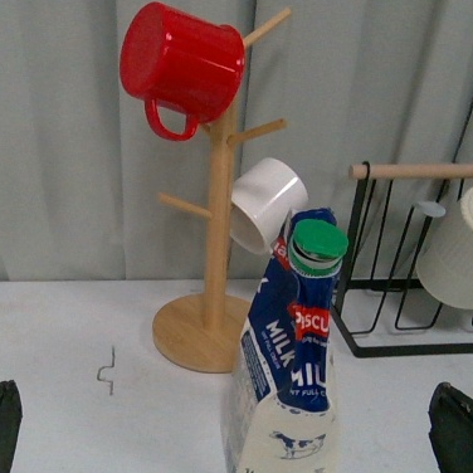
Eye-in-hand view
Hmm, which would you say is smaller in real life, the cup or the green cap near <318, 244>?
The green cap

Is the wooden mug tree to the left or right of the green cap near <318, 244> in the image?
Left

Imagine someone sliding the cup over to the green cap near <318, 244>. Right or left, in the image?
Right

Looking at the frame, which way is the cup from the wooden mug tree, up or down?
Up

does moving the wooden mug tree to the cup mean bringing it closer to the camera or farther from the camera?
Closer

